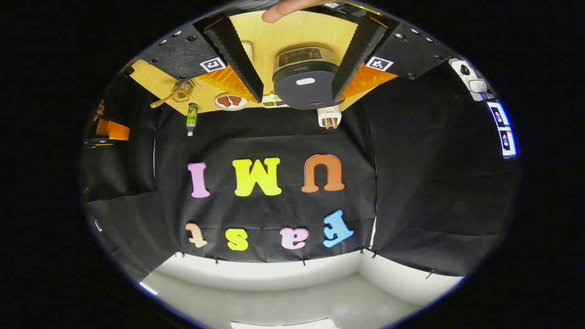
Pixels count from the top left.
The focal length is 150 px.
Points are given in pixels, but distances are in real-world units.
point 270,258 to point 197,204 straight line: 29.3 inches
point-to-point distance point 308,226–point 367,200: 18.6 inches
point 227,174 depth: 35.7 inches
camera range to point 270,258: 36.7 inches
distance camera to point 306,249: 37.3 inches
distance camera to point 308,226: 37.2 inches
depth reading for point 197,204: 33.1 inches
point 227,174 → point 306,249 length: 34.2 inches
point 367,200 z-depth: 37.2 inches
